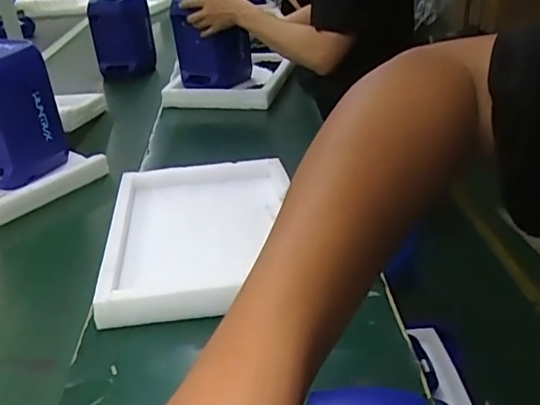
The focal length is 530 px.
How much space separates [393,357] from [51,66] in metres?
1.678

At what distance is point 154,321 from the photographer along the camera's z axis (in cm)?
67.1

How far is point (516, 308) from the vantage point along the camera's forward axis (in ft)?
4.800

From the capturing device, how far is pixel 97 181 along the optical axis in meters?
1.080

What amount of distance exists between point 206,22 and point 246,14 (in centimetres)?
13.7

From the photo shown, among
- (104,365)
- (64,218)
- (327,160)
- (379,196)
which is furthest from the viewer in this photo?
(64,218)

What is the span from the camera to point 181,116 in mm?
1386

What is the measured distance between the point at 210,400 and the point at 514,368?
1467 mm

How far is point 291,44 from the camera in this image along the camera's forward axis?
1.315 m

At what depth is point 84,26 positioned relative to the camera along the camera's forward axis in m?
1.726

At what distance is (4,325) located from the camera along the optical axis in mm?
719

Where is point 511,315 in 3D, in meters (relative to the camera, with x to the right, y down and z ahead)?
(0.637, 0.298, 1.456)

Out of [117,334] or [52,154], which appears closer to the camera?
[117,334]

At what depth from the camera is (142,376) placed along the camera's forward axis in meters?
0.613

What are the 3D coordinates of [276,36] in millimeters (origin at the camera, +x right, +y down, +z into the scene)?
(16, -410, 1318)

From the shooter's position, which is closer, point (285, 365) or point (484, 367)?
point (285, 365)

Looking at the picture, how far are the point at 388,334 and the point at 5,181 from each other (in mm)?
785

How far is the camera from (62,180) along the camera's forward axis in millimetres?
980

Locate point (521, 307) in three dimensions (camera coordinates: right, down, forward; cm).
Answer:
(66.5, 27.8, 146.4)

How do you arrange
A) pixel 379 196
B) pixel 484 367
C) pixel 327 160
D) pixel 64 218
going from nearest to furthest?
1. pixel 327 160
2. pixel 379 196
3. pixel 64 218
4. pixel 484 367

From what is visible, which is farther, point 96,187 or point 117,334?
point 96,187

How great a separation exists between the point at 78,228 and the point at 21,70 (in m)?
0.310

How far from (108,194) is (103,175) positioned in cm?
4.2
